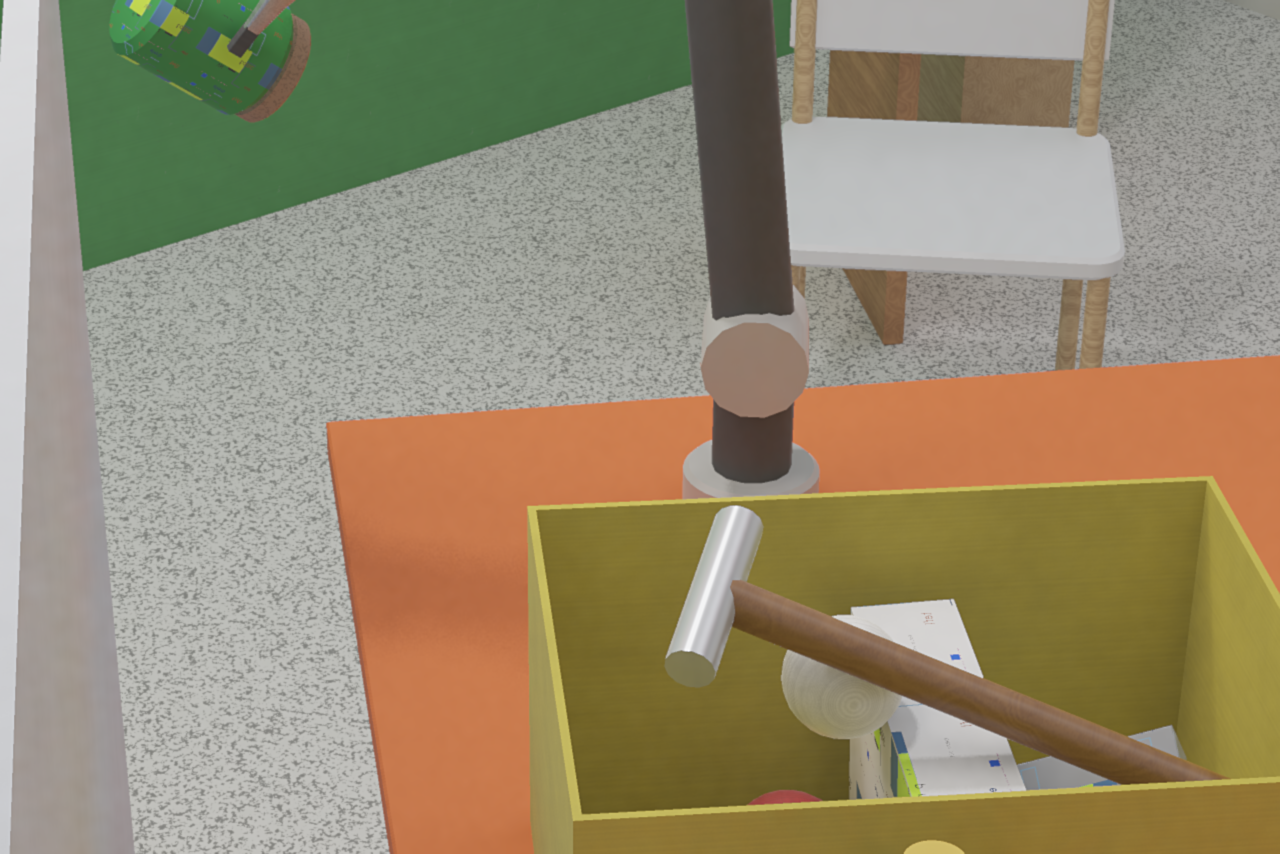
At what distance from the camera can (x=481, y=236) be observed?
4.627 m

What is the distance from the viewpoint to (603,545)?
5.419ft

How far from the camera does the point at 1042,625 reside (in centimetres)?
171.1

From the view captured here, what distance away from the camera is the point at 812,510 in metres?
1.656

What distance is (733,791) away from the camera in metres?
1.745

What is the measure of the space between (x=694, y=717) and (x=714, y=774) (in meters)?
0.044

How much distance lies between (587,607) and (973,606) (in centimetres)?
22.9

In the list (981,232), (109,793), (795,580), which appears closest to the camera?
(795,580)

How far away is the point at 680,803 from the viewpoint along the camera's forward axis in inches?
68.70

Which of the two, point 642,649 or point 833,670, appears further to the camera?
point 642,649

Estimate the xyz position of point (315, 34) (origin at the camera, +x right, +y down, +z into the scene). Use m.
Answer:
(-0.520, -0.629, 4.616)

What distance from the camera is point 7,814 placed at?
0.989 metres

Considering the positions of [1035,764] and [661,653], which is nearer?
[1035,764]

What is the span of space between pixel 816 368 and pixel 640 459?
2117mm

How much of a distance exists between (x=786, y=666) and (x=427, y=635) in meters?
0.439

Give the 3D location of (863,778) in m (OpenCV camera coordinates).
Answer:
(0.129, 0.202, 1.657)

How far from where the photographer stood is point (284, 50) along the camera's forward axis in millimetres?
1910
